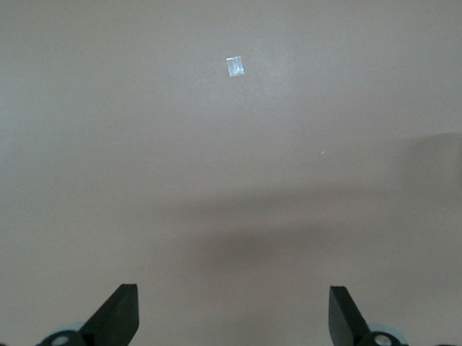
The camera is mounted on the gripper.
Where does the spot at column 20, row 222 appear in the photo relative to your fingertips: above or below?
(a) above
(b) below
a

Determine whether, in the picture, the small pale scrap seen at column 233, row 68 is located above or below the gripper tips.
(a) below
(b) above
b

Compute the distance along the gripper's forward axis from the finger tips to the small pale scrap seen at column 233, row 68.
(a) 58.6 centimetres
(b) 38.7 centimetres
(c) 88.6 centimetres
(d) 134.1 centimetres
b

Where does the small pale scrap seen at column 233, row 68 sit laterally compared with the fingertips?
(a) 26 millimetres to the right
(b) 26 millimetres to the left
b

